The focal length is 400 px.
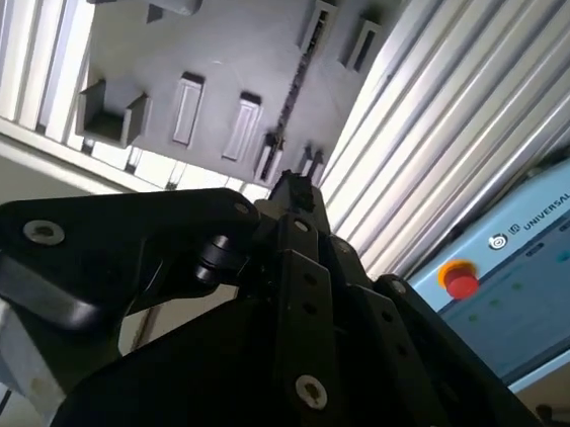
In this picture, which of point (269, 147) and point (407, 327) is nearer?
point (407, 327)

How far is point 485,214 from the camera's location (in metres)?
0.36

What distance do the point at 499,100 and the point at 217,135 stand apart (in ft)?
0.77

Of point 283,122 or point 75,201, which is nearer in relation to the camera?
point 75,201

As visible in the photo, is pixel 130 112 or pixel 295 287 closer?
pixel 295 287

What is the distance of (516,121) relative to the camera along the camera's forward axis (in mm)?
339

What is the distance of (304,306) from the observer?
8.3cm

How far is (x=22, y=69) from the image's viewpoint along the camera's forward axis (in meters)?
0.32

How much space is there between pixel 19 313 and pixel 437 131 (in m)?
0.34

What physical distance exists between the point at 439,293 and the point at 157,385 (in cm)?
38.3

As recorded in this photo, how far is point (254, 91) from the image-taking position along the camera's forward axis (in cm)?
31.8

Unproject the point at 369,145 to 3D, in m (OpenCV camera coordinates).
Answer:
(0.073, -0.059, 0.349)

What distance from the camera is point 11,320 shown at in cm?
6.7

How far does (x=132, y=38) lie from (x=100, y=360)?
29.0 cm

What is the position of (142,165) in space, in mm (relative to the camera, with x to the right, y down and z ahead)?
(-128, -43, 359)

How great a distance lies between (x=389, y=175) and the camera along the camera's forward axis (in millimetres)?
365

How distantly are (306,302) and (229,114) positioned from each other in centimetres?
26.6

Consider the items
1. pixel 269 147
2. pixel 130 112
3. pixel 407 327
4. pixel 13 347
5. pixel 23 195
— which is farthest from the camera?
pixel 23 195

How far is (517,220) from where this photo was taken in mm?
352

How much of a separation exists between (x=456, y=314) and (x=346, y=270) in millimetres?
356

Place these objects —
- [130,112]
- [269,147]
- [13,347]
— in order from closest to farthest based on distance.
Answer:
[13,347] → [130,112] → [269,147]

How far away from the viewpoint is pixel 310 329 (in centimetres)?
7.6

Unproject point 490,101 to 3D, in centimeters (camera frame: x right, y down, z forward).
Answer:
(17.0, -9.3, 33.0)
